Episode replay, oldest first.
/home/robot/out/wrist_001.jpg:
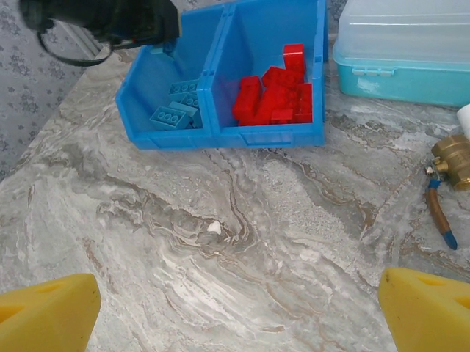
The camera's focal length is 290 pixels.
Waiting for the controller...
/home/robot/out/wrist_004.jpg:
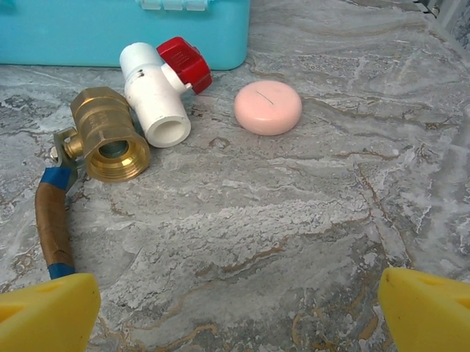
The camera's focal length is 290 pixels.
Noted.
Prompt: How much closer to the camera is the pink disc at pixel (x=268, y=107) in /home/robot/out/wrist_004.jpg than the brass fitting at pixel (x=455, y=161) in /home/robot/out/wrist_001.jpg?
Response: 11.5 cm

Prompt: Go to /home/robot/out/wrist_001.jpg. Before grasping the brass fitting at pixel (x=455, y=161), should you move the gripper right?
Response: yes

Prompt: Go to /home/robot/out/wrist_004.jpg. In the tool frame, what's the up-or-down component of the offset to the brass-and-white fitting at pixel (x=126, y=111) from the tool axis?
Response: up 3.1 cm

